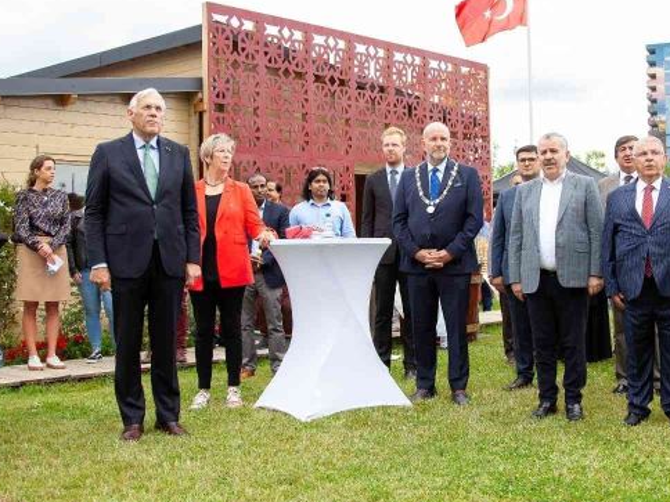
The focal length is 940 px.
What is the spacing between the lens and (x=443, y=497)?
14.2ft

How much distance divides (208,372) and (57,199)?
3.16m

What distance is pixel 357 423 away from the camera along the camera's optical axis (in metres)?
6.22

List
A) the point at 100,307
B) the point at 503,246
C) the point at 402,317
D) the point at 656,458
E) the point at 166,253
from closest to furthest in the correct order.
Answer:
the point at 656,458, the point at 166,253, the point at 503,246, the point at 402,317, the point at 100,307

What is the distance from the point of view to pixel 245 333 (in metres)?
9.21

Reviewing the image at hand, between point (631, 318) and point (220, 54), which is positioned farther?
point (220, 54)

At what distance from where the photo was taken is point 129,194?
233 inches

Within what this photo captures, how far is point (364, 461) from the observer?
510 centimetres

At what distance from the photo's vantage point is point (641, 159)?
6.10 meters

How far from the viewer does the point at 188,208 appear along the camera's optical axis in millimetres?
6250

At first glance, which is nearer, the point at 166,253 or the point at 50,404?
the point at 166,253

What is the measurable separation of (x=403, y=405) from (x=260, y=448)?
158 cm

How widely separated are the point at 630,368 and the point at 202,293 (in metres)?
3.12

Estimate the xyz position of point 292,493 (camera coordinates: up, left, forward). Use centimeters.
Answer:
(-113, 19, 452)

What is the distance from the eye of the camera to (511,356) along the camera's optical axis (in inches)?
385

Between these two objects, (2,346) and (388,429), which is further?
(2,346)

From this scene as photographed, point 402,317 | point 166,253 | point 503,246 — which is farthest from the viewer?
point 402,317

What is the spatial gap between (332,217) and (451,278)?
1.96 metres

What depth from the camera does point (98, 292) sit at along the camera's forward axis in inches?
409

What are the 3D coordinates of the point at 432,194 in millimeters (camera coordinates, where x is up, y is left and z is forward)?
(430, -740, 7106)

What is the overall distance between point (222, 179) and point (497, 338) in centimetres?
631

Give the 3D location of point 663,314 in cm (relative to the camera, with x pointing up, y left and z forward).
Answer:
(-42, -213, 598)

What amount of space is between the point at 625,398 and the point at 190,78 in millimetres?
7118
